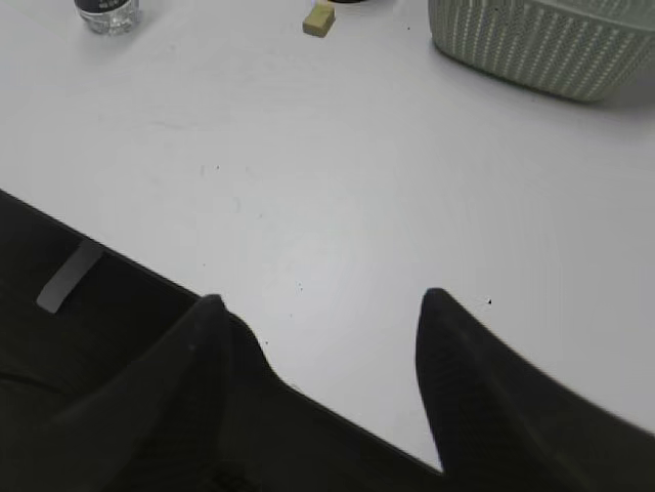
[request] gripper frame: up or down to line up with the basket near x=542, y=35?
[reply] up
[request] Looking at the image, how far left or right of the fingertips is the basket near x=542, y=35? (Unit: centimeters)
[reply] right: 17.7 centimeters
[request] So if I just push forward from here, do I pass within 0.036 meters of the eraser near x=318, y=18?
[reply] no
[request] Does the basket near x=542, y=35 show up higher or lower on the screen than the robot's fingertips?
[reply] higher
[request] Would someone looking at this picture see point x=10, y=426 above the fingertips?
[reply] no
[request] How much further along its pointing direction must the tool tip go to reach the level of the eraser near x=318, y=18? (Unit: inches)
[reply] ~17.0 inches
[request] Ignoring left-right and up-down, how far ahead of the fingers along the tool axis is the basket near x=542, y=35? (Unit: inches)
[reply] ~12.6 inches
